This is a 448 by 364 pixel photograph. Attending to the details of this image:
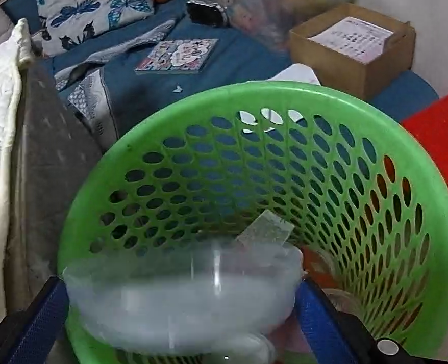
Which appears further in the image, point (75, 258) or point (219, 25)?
point (219, 25)

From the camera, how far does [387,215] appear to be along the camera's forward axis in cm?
23.8

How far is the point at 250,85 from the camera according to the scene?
265mm

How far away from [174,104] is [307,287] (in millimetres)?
204

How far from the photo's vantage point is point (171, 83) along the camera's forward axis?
30.92 inches

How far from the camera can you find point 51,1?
1137mm

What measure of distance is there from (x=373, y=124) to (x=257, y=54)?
0.646m

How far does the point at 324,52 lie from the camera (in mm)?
590

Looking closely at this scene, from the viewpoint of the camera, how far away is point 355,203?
28.1cm

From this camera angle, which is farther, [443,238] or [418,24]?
[418,24]

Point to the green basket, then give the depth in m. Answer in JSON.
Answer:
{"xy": [428, 193], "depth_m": 0.178}

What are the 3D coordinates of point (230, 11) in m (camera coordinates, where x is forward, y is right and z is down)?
(0.856, 0.034, -0.516)

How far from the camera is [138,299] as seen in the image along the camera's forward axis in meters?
0.118

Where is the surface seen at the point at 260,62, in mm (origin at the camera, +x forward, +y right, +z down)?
(760, 100, -302)

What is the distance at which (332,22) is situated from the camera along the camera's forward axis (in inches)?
28.05

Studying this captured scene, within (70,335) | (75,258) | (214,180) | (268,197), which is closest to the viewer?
(70,335)

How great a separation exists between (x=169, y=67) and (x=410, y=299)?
816mm

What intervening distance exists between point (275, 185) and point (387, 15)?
2.146 feet

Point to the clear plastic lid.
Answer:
(178, 301)
